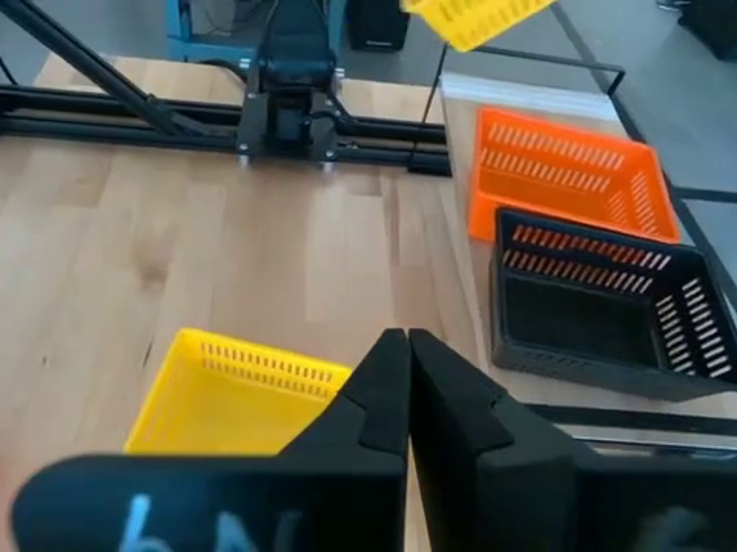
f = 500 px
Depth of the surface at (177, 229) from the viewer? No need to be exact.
0.55 metres.
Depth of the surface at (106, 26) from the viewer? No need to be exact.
2.13 metres.
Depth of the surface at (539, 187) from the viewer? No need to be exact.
0.45 metres.
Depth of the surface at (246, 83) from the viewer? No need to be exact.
0.74 metres.
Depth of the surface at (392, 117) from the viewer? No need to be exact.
0.74 metres.
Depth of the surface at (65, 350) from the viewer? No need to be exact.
0.45 metres.
